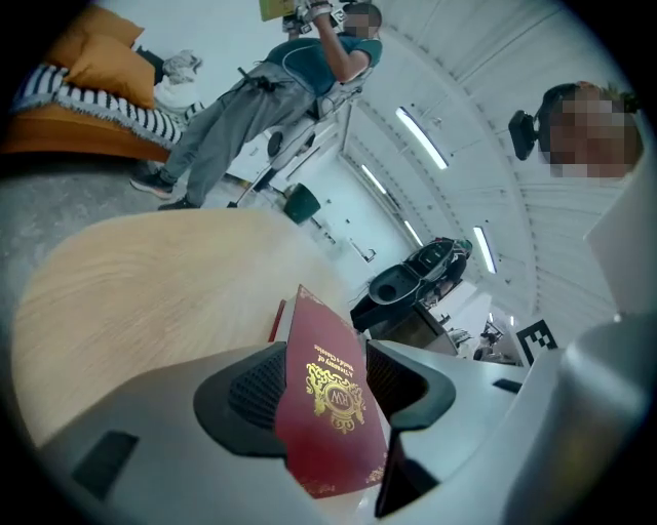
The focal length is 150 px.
Prompt: Point (265, 276) and point (312, 213): which of them is farther from the lens? Tell me briefly.
Response: Point (312, 213) is deeper.

Prompt: Checking: how far is point (268, 274) from my camera right now? Tell me briefly.
Response: About 0.322m.

Prompt: Please report the distance between the lens and point (374, 129). Tell me briefly.
Response: Looks like 2.932m.

Prompt: Could you tell me how far apart point (265, 276) and point (411, 372) really are? Tell me briefly.
Response: Somewhere around 0.304m.

Prompt: What is the depth value of point (411, 372)? Tell me briefly.
Response: It's roughly 0.058m from the lens.

